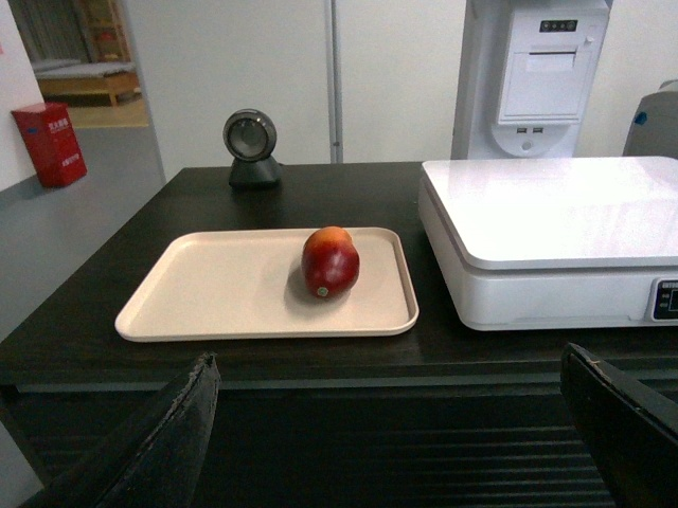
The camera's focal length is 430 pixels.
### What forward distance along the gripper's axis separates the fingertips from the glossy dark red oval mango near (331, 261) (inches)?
About 12.0 inches, forward only.

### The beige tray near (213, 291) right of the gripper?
No

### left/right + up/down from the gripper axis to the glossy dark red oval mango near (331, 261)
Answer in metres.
It's 0.026 metres left and 0.153 metres down in the gripper's frame.

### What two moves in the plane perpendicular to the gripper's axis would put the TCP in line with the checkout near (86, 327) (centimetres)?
The in-plane displacement from the gripper axis to the checkout near (86, 327) amounts to 27.9 centimetres left and 20.9 centimetres down.

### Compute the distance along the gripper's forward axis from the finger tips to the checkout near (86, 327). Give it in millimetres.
268 millimetres along the approach axis.

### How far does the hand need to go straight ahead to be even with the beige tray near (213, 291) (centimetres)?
Around 32.5 centimetres to go.

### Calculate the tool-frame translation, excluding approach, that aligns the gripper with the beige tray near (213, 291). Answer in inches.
The alignment correction needed for the beige tray near (213, 291) in gripper coordinates is 6.4 inches left and 8.0 inches down.

